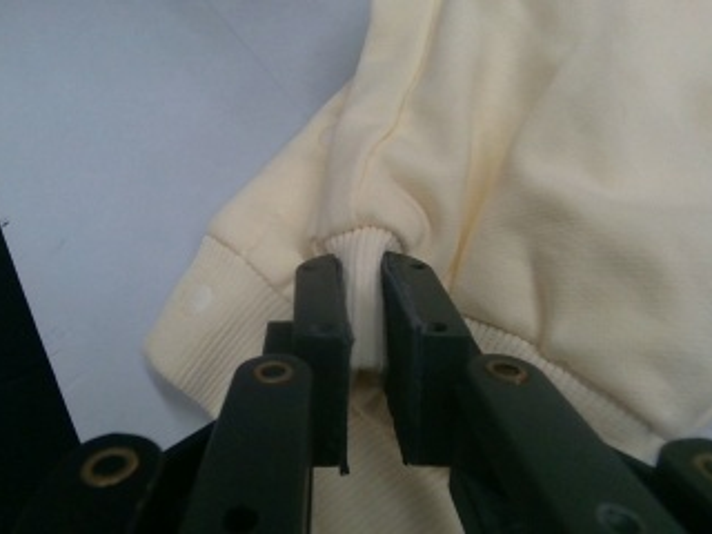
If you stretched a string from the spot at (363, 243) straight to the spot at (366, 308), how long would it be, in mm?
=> about 18 mm
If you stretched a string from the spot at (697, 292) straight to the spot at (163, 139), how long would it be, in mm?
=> about 165 mm
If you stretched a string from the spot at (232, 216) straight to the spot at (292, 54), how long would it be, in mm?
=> about 83 mm
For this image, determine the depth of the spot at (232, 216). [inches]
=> about 5.6 in
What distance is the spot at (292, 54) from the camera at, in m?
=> about 0.188 m
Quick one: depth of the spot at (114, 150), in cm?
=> about 17.1 cm
